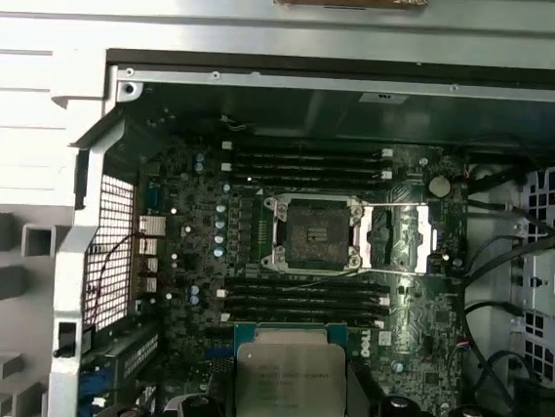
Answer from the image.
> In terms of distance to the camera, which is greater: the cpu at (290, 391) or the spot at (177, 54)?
the spot at (177, 54)
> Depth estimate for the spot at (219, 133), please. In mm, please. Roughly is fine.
approximately 360 mm
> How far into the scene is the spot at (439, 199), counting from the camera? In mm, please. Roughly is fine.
approximately 373 mm
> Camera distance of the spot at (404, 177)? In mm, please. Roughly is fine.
approximately 374 mm
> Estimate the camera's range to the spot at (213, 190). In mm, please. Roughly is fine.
approximately 368 mm
